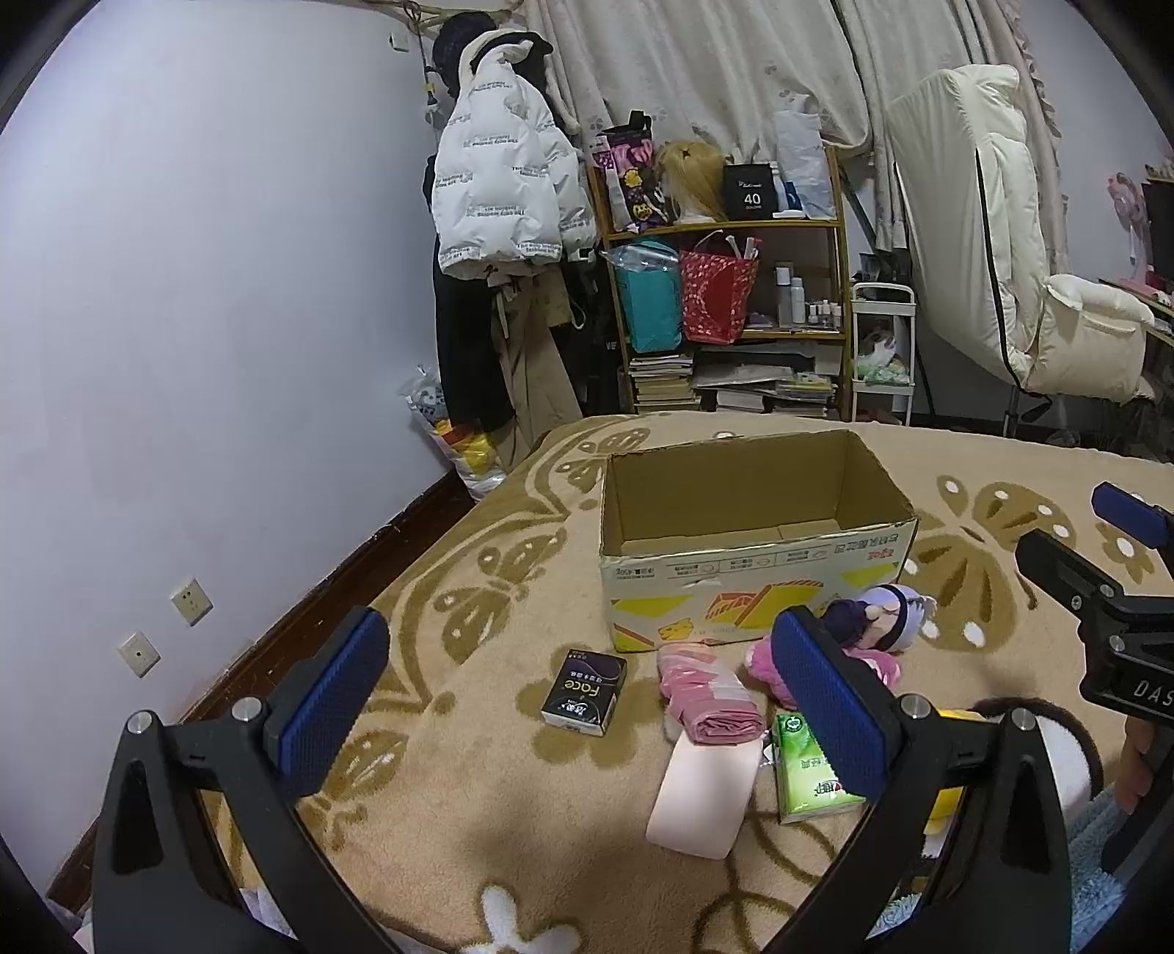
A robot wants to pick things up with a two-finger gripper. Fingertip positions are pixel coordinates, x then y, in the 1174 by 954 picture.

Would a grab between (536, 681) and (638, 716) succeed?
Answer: Yes

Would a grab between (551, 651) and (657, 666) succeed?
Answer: No

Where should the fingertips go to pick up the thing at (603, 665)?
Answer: [[547, 685], [631, 702]]

